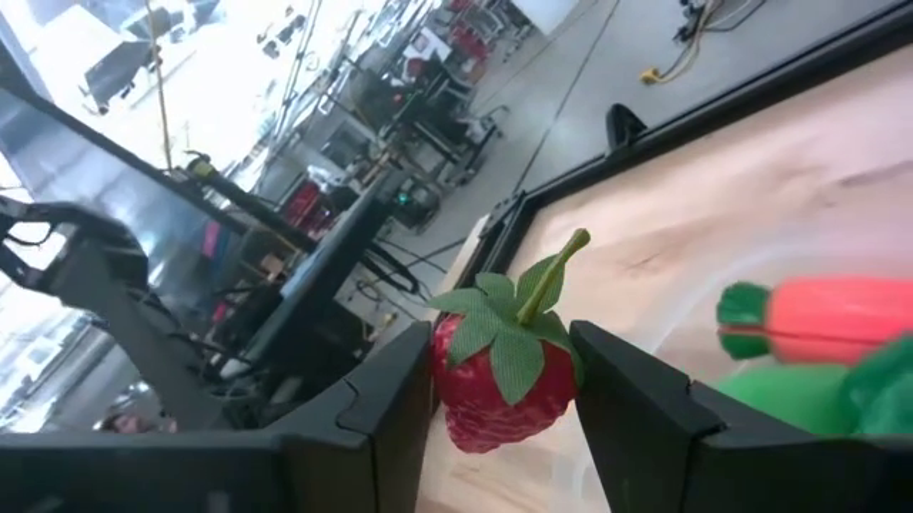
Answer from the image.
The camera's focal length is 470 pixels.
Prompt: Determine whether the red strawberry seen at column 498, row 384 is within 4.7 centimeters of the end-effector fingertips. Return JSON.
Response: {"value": true}

